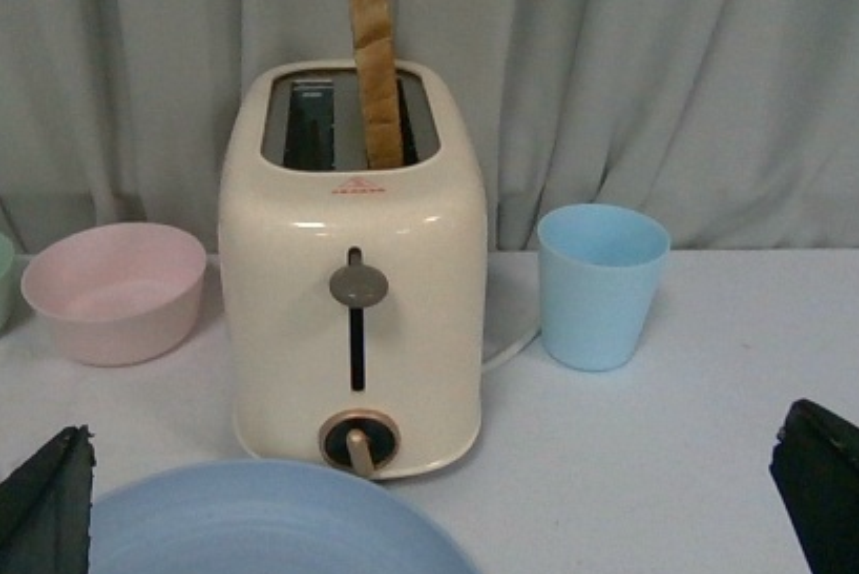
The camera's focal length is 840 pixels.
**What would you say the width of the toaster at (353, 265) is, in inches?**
4.7 in

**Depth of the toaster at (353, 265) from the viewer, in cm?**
35.1 cm

